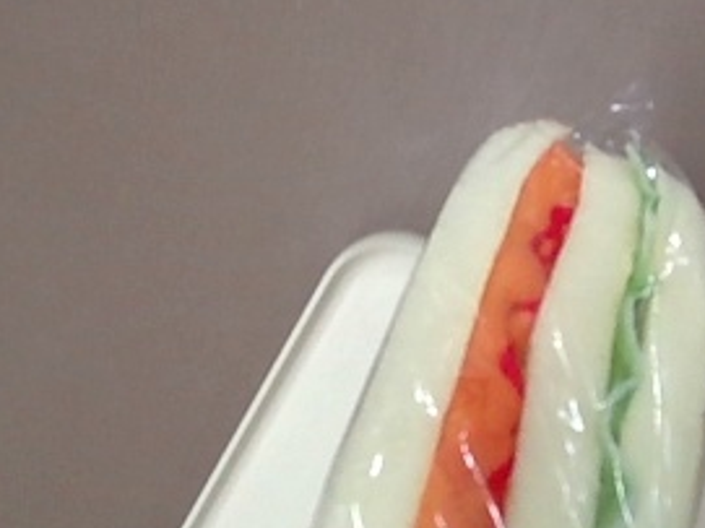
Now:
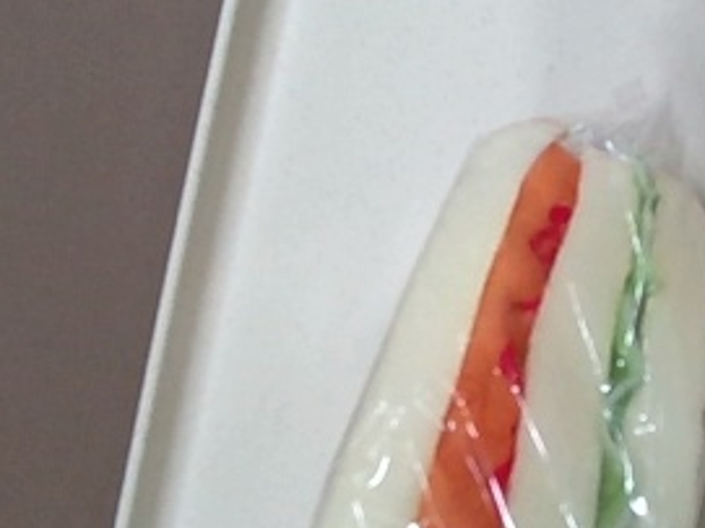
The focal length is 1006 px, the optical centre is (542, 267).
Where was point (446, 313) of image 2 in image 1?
moved
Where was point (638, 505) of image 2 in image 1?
moved
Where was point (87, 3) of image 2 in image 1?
[138, 394]
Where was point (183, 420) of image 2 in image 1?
out of view
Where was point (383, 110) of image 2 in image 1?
[294, 510]
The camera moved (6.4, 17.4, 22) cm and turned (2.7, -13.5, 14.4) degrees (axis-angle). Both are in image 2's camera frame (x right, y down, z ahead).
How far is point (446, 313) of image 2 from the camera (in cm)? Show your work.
Match in image 1: it moved, so can't triangulate
Depth by eye ≈ 15.1 cm
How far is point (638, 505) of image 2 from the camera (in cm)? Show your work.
Match in image 1: it moved, so can't triangulate
Depth by eye ≈ 13.9 cm
